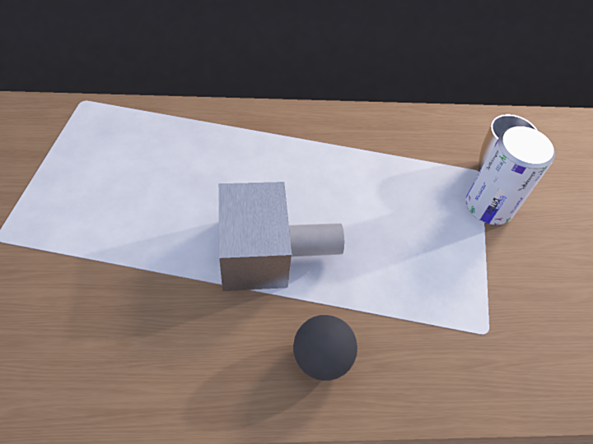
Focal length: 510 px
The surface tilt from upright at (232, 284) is 0°.
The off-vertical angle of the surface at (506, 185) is 0°.
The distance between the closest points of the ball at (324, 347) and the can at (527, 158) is 0.255 m.
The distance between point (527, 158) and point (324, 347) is 0.319 m.
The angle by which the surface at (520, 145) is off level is 0°.
